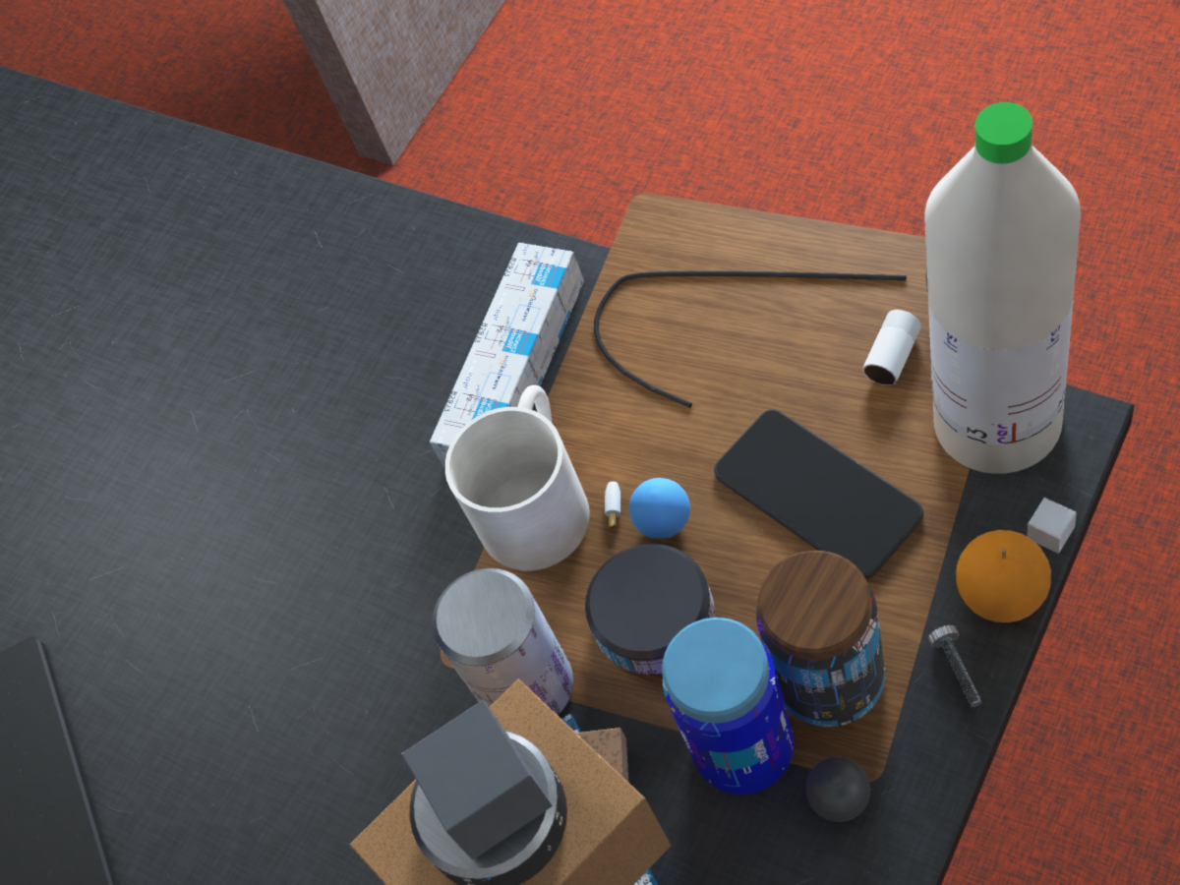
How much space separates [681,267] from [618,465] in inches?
7.09

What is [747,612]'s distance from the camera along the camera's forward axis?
109.3 centimetres

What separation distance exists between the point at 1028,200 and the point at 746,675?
310 mm

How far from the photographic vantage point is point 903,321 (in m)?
1.155

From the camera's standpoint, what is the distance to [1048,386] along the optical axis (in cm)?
102.8

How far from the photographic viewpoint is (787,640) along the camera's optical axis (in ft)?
3.098

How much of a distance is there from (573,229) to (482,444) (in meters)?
1.134

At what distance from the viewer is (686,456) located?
1.165m

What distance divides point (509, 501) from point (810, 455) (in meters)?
0.221

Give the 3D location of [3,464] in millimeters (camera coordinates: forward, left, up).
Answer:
(1292, 473, -18)

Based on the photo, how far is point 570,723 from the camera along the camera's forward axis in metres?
1.062

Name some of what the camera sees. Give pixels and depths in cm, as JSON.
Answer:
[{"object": "can", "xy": [501, 638], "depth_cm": 98.4}, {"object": "phone", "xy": [818, 492], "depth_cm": 111.9}]

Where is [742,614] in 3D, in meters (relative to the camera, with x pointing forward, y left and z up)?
(1.093, -0.104, -0.117)

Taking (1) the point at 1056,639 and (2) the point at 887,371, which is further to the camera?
(1) the point at 1056,639

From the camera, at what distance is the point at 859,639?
0.949 metres

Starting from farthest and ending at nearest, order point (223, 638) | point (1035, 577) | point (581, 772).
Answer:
1. point (223, 638)
2. point (1035, 577)
3. point (581, 772)

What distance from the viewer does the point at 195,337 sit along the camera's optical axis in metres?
1.318

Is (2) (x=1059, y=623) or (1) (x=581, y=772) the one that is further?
(2) (x=1059, y=623)
